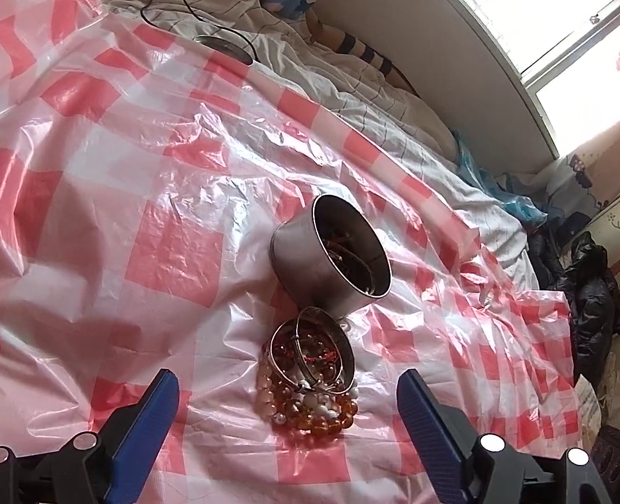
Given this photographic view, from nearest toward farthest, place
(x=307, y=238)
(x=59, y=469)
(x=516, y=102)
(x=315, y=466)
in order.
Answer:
1. (x=59, y=469)
2. (x=315, y=466)
3. (x=307, y=238)
4. (x=516, y=102)

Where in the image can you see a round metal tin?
(331,253)

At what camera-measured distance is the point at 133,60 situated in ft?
0.939

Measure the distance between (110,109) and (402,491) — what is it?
1.227ft

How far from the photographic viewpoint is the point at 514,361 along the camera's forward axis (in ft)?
1.629

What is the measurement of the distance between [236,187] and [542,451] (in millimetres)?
577

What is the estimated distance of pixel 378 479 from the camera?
0.198 metres

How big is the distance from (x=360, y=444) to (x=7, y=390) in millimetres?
221

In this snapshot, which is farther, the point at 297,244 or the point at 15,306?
the point at 297,244

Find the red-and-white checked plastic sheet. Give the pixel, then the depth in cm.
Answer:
(71, 216), 14.9 cm

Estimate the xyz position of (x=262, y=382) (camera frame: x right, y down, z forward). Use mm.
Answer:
(-29, 79, 191)

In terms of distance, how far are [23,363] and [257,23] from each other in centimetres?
71.4

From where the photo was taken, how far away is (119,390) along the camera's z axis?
0.141 m

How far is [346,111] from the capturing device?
0.628 metres

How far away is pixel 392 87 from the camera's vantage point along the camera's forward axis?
2.915 ft

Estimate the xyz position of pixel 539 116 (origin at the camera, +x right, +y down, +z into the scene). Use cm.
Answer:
(90.7, -55.3, 101.1)

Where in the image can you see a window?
[558,3]

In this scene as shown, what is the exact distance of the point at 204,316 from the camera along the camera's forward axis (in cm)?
18.7

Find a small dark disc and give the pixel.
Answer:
(229, 46)

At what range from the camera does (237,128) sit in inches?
12.35

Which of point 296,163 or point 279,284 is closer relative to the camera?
point 279,284
